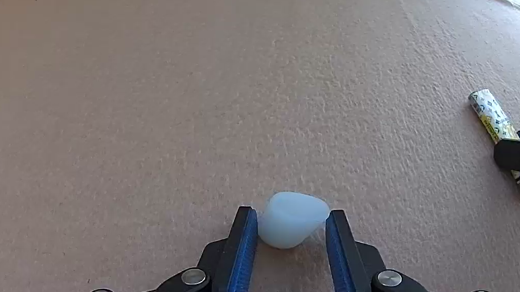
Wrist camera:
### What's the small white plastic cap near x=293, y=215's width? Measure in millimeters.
19mm

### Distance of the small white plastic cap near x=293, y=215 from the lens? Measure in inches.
4.1in

